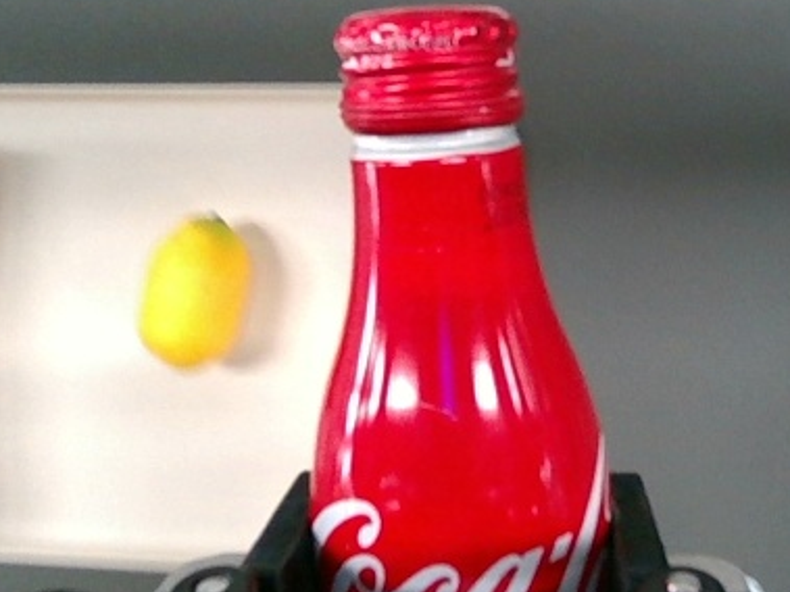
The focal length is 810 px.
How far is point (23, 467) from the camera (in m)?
0.454
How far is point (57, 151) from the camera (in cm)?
45.3
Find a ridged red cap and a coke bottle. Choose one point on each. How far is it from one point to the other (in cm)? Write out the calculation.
Ridged red cap: pixel (428, 69), depth ≈ 11.2 cm
Coke bottle: pixel (453, 457), depth ≈ 11.4 cm
Gap across the image ≈ 5.5 cm
Depth gap = 11.4 - 11.2 = 0.2 cm
Straight-line distance = √(gap across the image² + depth gap²) = √(5.5² + 0.2²) = 5.5 cm
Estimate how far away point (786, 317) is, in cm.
42.3
